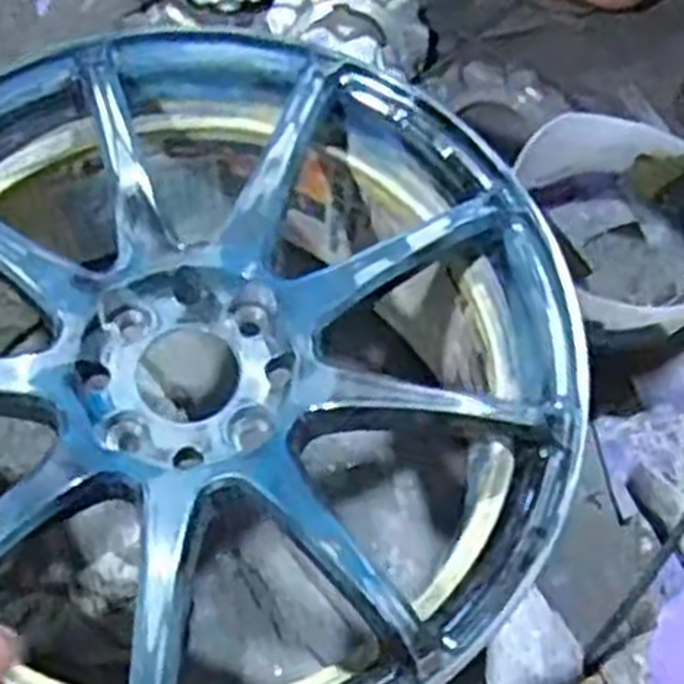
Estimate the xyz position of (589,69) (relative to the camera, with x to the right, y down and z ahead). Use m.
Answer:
(0.208, -0.228, 0.878)

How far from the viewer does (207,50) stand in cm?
63.1

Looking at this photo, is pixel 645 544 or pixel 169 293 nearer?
pixel 169 293

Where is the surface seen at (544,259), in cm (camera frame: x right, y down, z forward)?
(11.4, -4.6, 58.7)

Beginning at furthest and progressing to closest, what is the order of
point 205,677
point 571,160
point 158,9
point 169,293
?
point 158,9 > point 571,160 > point 205,677 > point 169,293

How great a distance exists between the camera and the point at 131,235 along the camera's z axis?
0.590 metres

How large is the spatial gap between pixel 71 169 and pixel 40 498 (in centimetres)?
24.5

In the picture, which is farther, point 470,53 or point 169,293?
point 470,53

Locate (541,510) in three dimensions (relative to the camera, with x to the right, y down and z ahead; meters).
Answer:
(0.103, 0.087, 0.532)

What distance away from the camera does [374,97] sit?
62.7cm

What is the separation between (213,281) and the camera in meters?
0.596

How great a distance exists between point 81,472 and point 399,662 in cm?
19.1

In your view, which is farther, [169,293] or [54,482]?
[169,293]

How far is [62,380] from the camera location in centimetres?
56.0

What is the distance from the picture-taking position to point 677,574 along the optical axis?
70.0cm

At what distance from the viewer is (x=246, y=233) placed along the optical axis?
591mm

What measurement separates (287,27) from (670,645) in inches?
21.99

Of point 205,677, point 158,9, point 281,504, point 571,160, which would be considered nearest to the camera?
point 281,504

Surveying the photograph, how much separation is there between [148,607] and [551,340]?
10.23 inches

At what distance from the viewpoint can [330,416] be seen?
1.913ft

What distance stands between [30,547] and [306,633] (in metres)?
0.200

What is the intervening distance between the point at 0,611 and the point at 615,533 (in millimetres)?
423

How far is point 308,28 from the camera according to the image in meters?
0.859
